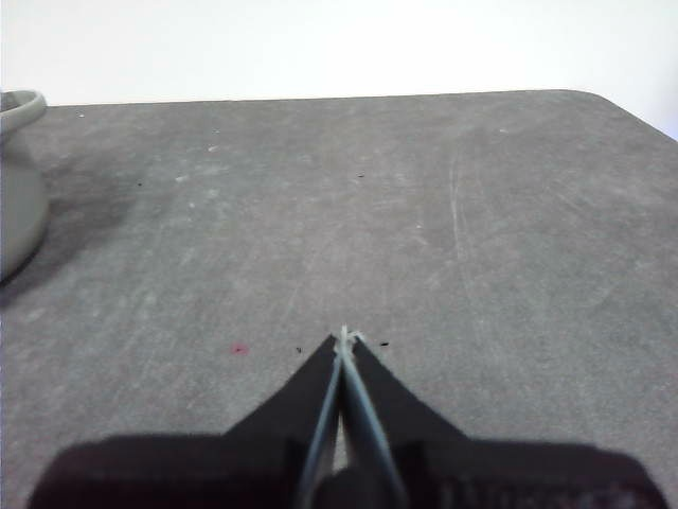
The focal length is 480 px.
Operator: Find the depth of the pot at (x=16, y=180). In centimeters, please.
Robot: About 33 cm
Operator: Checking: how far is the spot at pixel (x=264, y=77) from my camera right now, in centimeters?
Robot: About 71 cm
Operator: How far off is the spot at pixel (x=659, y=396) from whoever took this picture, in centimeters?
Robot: About 26 cm
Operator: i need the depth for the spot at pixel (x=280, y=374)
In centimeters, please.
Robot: About 28 cm
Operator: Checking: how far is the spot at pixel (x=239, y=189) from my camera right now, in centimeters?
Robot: About 48 cm
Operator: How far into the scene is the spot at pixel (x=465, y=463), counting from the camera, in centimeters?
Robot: About 5 cm
